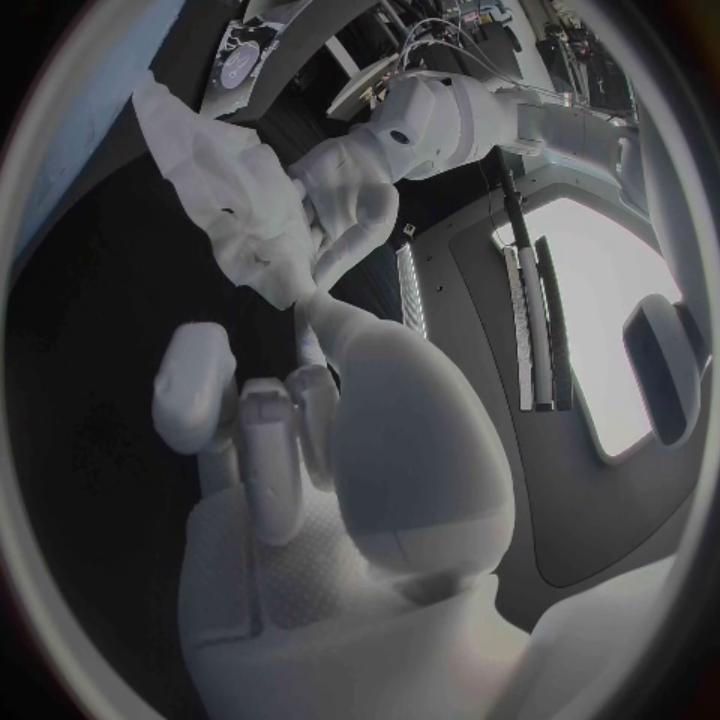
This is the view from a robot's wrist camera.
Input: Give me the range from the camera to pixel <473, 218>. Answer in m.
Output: 2.13 meters.
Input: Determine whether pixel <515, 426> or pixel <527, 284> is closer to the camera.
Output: Pixel <527, 284>.
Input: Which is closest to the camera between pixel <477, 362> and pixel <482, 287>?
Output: Pixel <477, 362>.
